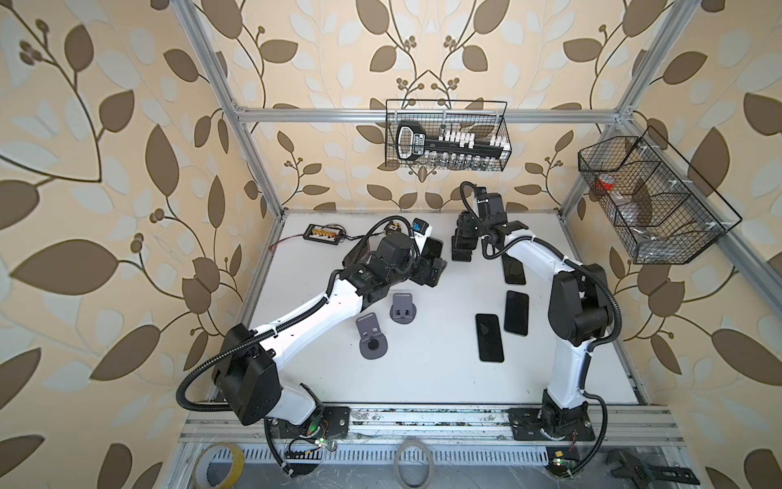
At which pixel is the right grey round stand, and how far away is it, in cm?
(403, 311), 90.2 cm
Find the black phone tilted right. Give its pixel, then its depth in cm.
(516, 311), 93.1 cm
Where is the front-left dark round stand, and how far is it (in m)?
(373, 344), 0.876 m
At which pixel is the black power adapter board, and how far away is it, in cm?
(331, 233), 113.5 cm
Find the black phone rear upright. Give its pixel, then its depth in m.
(458, 232), 0.921 m
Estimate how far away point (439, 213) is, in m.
1.254
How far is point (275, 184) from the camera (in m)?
1.175
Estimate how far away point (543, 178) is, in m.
1.142
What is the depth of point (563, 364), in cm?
60.0
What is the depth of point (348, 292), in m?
0.534
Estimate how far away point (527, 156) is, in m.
1.064
